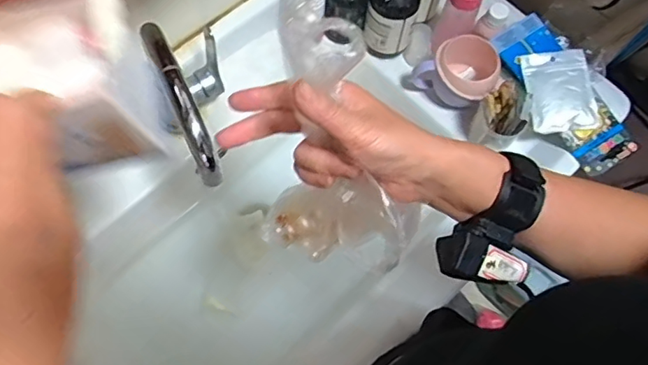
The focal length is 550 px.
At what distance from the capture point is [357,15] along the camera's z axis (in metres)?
0.811

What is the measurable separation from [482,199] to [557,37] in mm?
538

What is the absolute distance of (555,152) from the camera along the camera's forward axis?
783mm

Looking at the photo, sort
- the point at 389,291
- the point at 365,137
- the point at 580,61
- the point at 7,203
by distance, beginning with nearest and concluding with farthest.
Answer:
the point at 7,203, the point at 365,137, the point at 389,291, the point at 580,61

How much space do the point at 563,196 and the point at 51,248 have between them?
1.127 ft

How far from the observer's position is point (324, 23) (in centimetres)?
34.7

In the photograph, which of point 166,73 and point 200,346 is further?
point 200,346

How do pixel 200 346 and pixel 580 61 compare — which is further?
pixel 200 346

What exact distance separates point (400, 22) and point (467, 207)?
441 mm

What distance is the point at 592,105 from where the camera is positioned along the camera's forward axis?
0.767 metres

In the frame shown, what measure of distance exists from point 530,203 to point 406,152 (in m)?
0.105

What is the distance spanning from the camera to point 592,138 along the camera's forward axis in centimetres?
76.9

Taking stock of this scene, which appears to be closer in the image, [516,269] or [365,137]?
[365,137]

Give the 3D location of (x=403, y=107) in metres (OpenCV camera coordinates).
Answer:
(0.124, -0.117, 0.857)

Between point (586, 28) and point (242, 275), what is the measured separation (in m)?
0.660

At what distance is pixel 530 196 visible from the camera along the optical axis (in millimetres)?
399

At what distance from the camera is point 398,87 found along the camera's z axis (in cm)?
85.3

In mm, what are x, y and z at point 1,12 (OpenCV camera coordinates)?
(-162, -85, 276)

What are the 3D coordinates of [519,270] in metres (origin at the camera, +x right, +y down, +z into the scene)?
(0.149, 0.067, 0.417)

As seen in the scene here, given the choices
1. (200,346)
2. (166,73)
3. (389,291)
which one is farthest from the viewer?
(200,346)

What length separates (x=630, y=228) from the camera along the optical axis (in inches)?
16.07

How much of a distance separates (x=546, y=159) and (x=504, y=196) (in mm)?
438

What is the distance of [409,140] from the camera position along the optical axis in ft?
1.255
